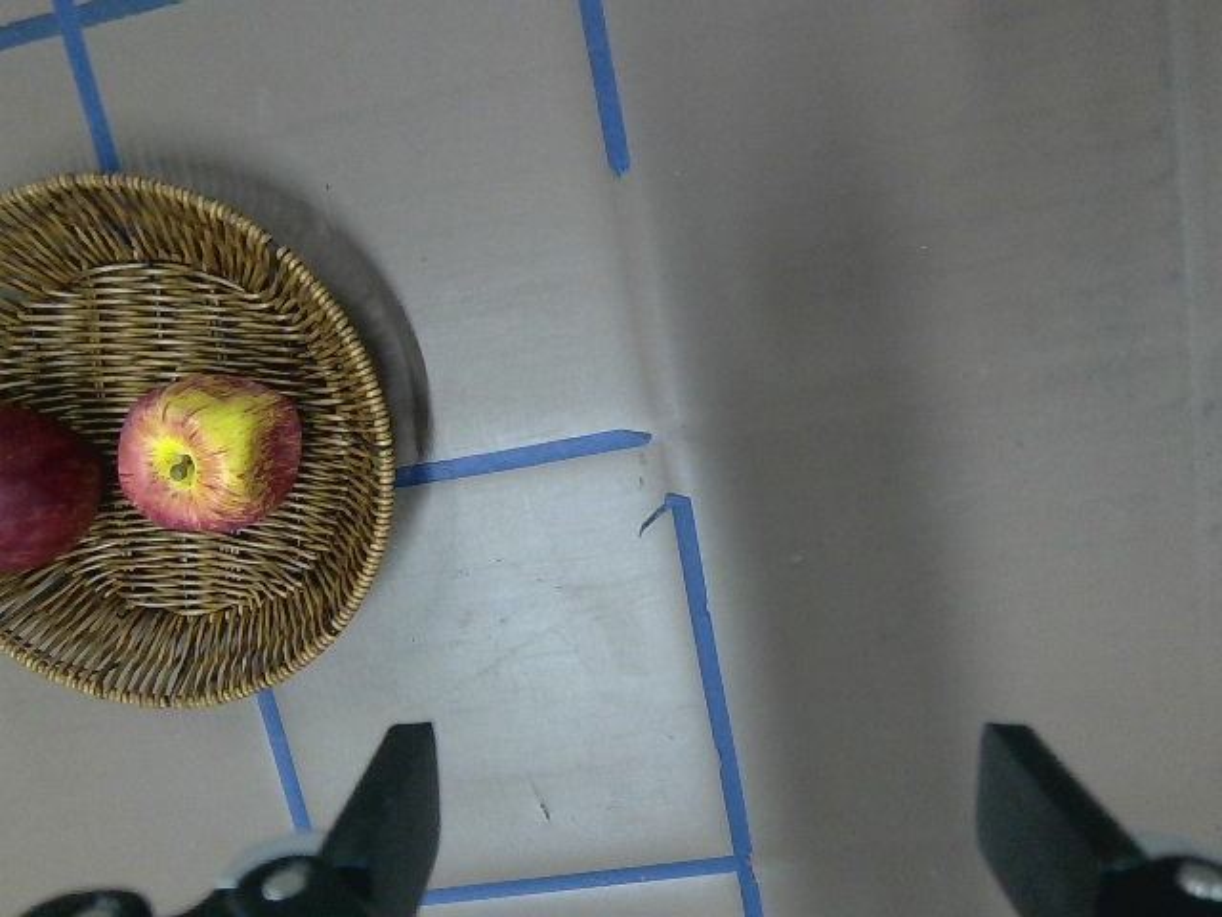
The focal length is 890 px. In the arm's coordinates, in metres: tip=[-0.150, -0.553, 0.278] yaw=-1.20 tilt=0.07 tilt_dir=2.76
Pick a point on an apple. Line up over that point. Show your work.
Apple: at (210, 444)
Spot straight below the gripper: (691, 393)
Error right in the image ≈ -0.196 m
Error up in the image ≈ -0.007 m
Image right, in the arm's axes = (cos(yaw), sin(yaw)) = (cos(-1.20), sin(-1.20)) = (0.362, -0.932)
Image up, in the arm's axes = (-sin(yaw), cos(yaw)) = (0.932, 0.362)
Move = error right × image right + error up × image up = -0.196 × (0.362, -0.932) + (-0.007) × (0.932, 0.362) = (-0.077, 0.180) m
Goal = tip + move = (-0.150, -0.553) + (-0.077, 0.180) = (-0.227, -0.373) m
Distance to move = √((-0.077)² + 0.180²) = 0.196 m
Lined up before the move (within 0.02 m)? 0.196 ≥ 0.02, so no
